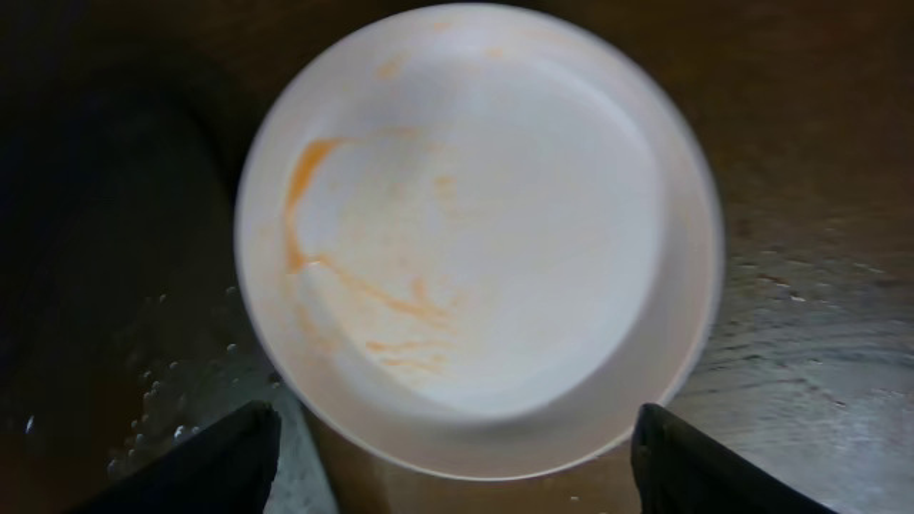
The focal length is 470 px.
[request] how far to the plate near (477, 227) from the fingertips
A) 118 millimeters
B) 172 millimeters
[reply] A)
